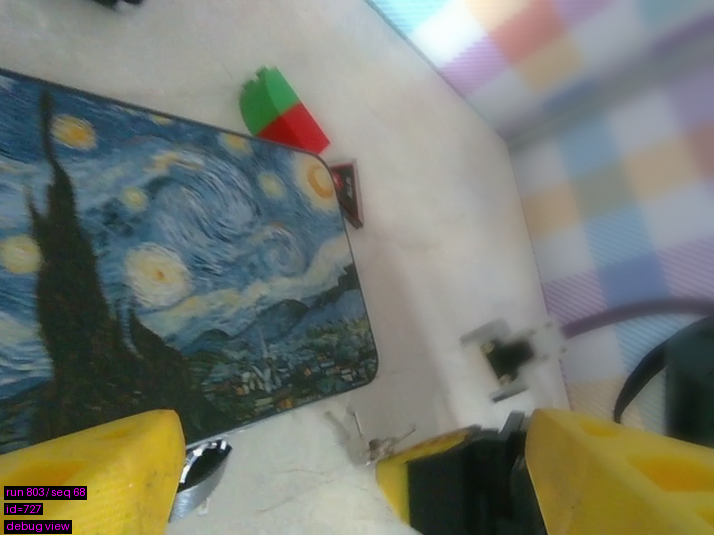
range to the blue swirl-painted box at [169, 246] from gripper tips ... 0.104 m
